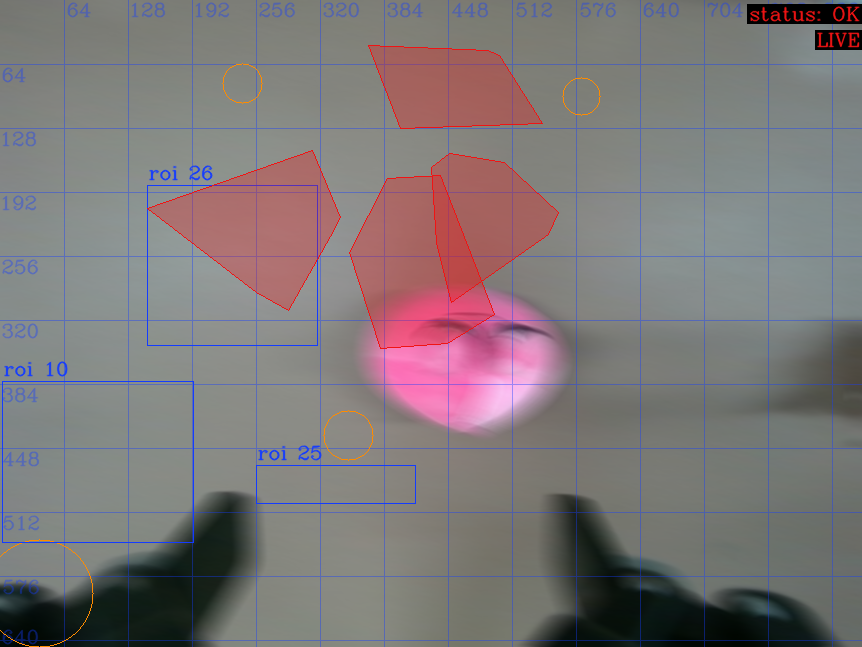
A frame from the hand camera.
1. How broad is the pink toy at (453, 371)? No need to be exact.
17 cm.
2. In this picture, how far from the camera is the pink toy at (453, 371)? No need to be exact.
44 cm.
